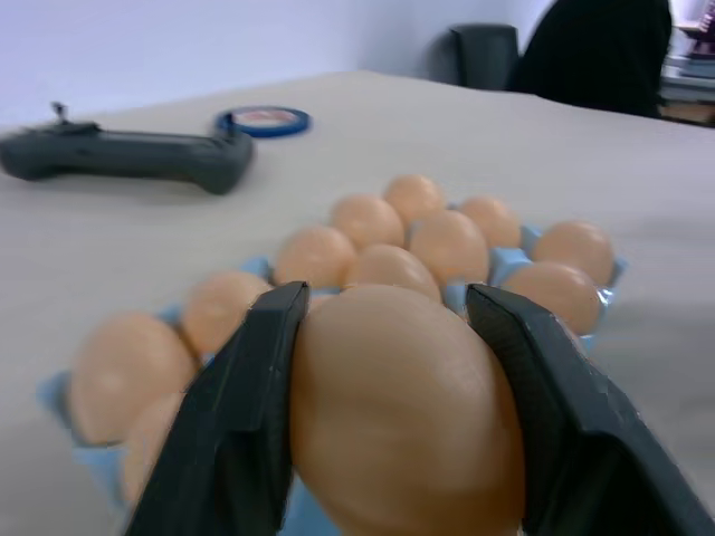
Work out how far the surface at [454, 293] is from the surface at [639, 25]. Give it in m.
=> 0.933 metres
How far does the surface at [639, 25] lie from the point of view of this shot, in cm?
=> 83.4 centimetres
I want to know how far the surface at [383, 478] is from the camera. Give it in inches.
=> 2.6 inches
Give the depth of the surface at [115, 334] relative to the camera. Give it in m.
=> 0.158 metres
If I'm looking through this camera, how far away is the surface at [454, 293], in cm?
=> 21.0 centimetres
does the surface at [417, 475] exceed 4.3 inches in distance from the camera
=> no
